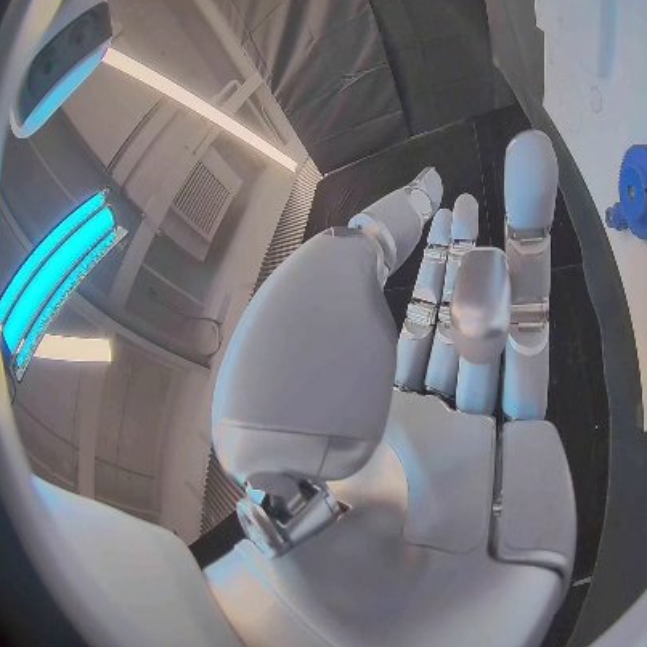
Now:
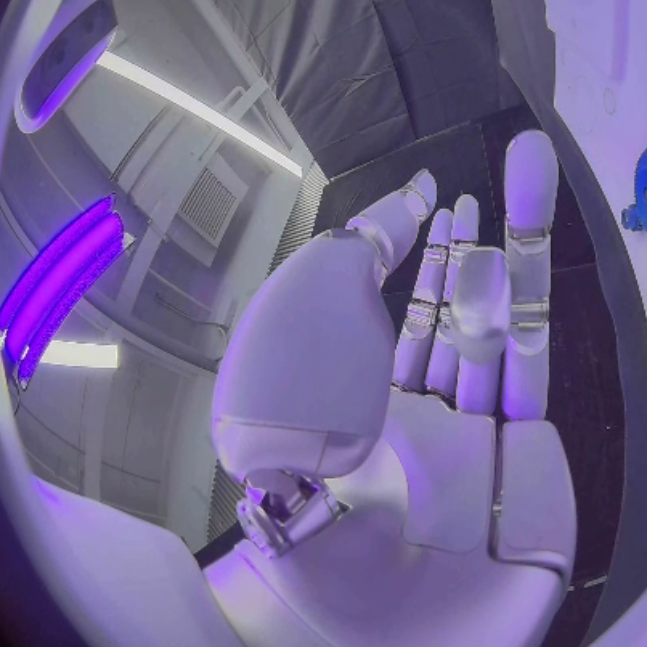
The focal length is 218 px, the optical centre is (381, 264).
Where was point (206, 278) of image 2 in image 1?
[199, 273]
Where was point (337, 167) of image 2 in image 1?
[331, 163]
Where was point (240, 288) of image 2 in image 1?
[233, 282]
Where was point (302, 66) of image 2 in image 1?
[297, 61]
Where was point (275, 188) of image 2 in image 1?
[269, 183]
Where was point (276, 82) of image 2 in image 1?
[272, 77]
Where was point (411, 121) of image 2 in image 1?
[406, 118]
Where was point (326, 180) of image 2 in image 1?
[320, 175]
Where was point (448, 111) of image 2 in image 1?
[442, 109]
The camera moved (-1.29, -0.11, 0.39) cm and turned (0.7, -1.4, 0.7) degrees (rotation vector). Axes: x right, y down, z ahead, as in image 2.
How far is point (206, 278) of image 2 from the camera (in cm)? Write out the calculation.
In image 1: (199, 273)
Lens distortion: too large to triangulate
Depth ≈ 135.0 cm
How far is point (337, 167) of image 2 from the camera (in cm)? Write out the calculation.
In image 1: (331, 163)
Lens distortion: too large to triangulate
Depth ≈ 140.3 cm
